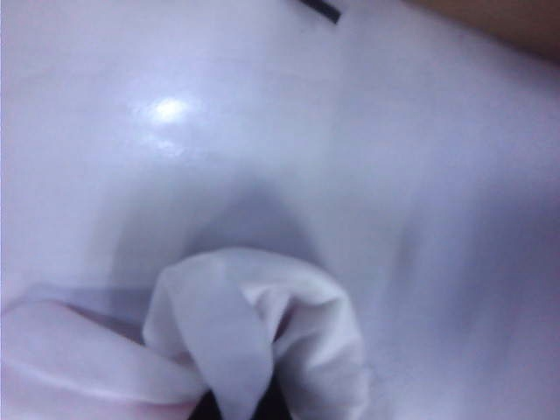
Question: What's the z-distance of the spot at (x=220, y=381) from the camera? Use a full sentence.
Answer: Along the camera's viewing axis, the spot at (x=220, y=381) is 8.7 cm out.

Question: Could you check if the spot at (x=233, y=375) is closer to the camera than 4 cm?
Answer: No.

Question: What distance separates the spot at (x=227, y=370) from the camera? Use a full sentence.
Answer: From the lens, the spot at (x=227, y=370) is about 9.0 cm away.

